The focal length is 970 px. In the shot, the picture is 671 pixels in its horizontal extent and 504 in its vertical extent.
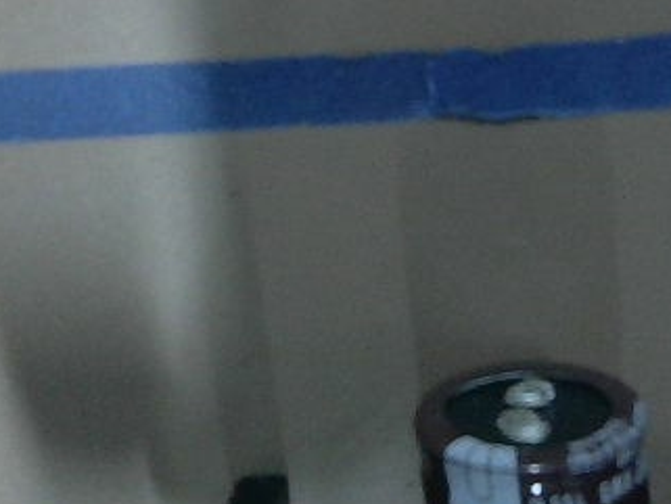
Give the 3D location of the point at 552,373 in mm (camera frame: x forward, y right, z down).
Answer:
(144, 32, 18)

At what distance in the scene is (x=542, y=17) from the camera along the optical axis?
0.132 m

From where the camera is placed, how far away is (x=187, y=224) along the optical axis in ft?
0.474

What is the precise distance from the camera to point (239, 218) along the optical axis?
14.4 cm

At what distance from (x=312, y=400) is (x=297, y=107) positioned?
0.045 metres

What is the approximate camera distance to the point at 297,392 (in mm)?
151

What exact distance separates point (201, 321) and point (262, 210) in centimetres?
1.9

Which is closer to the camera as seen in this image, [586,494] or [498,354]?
[586,494]

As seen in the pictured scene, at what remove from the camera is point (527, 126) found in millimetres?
136

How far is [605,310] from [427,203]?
32mm

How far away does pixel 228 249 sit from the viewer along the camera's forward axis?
0.476 feet

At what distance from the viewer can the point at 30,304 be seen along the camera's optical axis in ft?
0.490

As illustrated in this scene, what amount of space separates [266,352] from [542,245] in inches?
1.75

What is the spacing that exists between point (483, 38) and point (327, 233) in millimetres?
36

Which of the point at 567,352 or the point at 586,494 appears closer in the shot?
the point at 586,494

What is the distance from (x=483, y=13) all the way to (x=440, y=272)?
0.039 metres

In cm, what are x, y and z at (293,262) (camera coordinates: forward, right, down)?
(14.5, -0.6, 0.1)

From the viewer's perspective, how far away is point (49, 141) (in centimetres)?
14.3

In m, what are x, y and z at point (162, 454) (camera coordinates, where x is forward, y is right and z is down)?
(0.155, -0.026, 0.031)

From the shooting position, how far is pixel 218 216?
0.144 m
